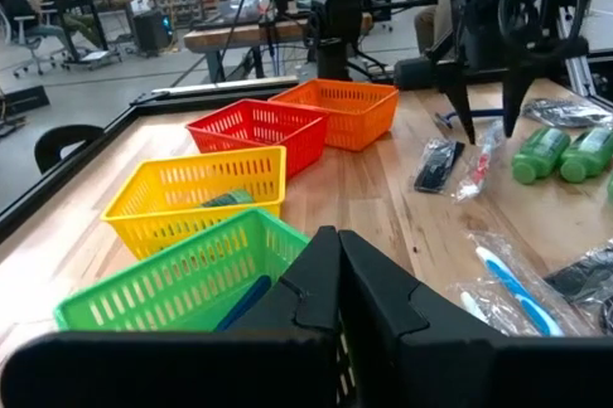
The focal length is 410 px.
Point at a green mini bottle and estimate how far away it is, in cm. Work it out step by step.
Pixel: (534, 161)
Edges: (523, 145), (554, 166)
Span in the image = sqrt((554 - 523)^2 + (166 - 145)^2) = 37 px
True span ≈ 4.1 cm
Depth = focal length * true span / span in the image = 410 * 4.1 / 37 = 45.4 cm
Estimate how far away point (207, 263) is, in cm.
32.4
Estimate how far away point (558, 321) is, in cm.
28.4
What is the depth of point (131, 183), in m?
0.441
